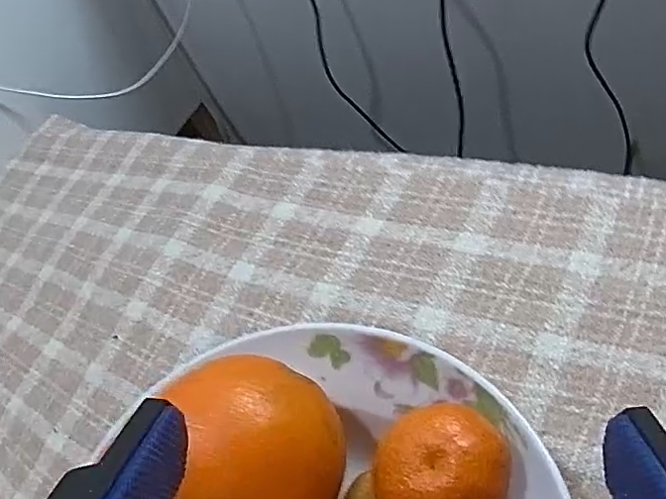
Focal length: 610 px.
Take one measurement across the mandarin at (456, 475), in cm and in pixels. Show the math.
Physical size ≈ 3.9 cm
Edges: (372, 454), (509, 489)
Size in the image = √((509 − 372)² + (489 − 454)²) = 141 px
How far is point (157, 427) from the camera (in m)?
0.101
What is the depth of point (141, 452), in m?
0.094
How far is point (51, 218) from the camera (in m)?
0.391
